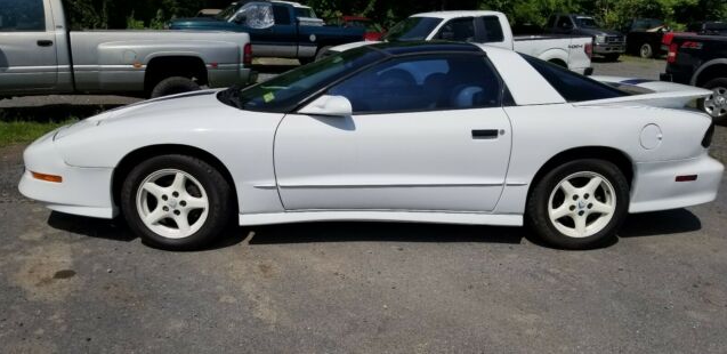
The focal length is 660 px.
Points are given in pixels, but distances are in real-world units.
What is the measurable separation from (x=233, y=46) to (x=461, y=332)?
20.0ft

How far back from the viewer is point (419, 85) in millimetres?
4301

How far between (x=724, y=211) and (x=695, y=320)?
2.32 meters

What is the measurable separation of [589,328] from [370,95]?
1.90 metres

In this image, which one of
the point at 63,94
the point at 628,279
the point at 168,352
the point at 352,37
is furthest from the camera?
the point at 352,37

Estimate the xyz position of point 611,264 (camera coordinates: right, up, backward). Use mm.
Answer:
(1577, -556, -4193)

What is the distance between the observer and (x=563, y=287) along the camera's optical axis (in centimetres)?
383

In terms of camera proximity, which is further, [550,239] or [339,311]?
[550,239]

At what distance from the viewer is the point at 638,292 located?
3772 millimetres

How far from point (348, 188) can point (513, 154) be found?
106 centimetres

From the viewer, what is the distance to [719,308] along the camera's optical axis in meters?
3.60

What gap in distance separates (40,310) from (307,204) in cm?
160

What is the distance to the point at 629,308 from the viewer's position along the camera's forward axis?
11.7 ft

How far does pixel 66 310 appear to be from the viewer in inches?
134

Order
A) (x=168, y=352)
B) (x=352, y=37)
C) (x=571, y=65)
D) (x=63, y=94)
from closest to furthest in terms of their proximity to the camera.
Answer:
1. (x=168, y=352)
2. (x=63, y=94)
3. (x=571, y=65)
4. (x=352, y=37)

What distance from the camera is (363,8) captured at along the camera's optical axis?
23.1 m

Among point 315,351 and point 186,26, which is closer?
point 315,351

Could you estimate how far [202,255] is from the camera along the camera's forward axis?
414 cm

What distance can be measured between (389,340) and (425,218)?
1.22m

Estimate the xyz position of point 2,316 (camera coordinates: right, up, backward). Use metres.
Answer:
(-1.81, -0.70, -3.30)

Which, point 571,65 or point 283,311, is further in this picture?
point 571,65

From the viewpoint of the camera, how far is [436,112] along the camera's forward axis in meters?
4.18

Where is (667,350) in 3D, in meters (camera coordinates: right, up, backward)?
(1.46, -0.83, -3.17)
